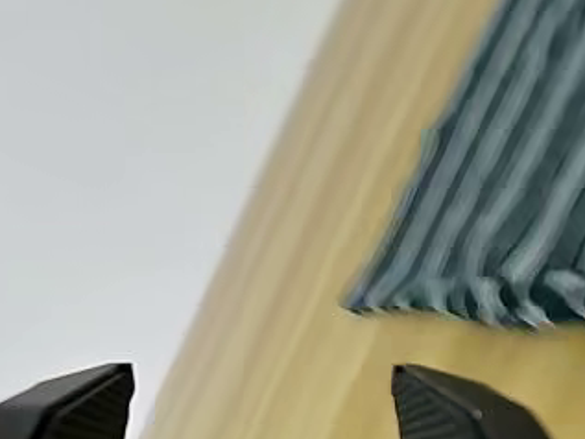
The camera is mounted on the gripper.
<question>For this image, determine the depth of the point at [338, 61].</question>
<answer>Around 0.63 meters</answer>
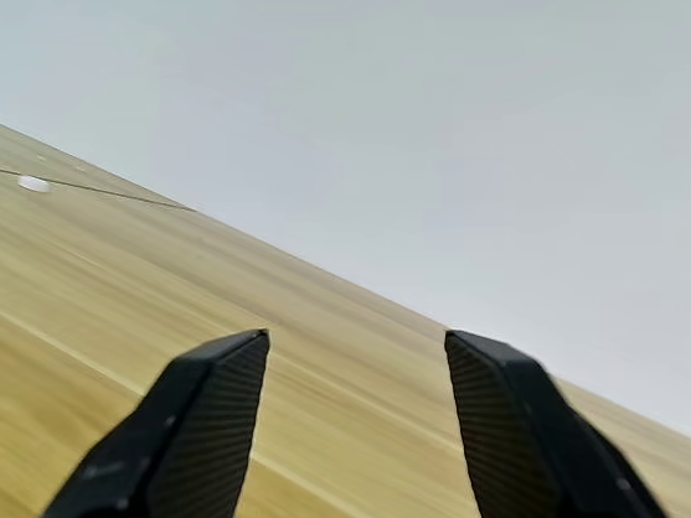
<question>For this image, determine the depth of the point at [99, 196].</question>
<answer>Around 0.50 meters</answer>
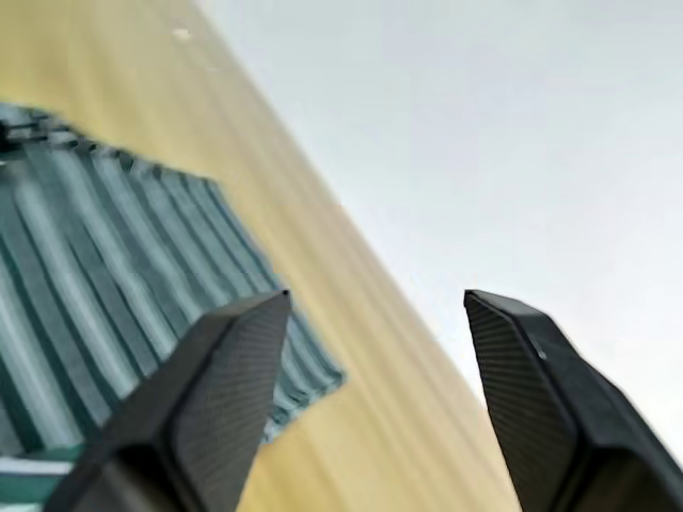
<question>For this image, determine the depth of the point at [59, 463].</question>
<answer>Around 0.14 meters</answer>
